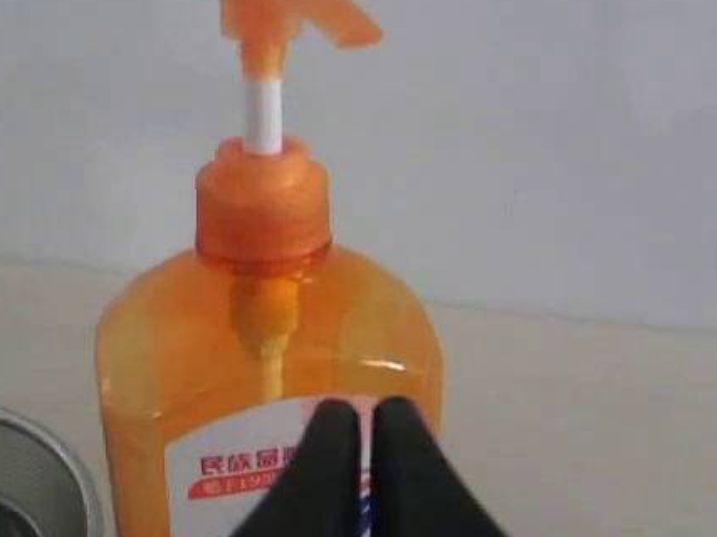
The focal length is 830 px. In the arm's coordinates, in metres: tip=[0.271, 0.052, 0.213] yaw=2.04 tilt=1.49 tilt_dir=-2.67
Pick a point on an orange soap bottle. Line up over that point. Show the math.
Orange soap bottle: at (178, 353)
Spot straight below the gripper: below the image
Error right in the image ≈ -0.048 m
Error up in the image ≈ 0.078 m
Image right, in the arm's axes = (cos(yaw), sin(yaw)) = (cos(2.04), sin(2.04)) = (-0.452, 0.892)
Image up, in the arm's axes = (-sin(yaw), cos(yaw)) = (-0.892, -0.452)
Move = error right × image right + error up × image up = -0.048 × (-0.452, 0.892) + 0.078 × (-0.892, -0.452) = (-0.048, -0.078) m
Target = tip + move = (0.271, 0.052) + (-0.048, -0.078) = (0.223, -0.026) m
Length of the move = √((-0.048)² + (-0.078)²) = 0.092 m
Lined up to begin with (within 0.02 m)? 0.092 ≥ 0.02, so no
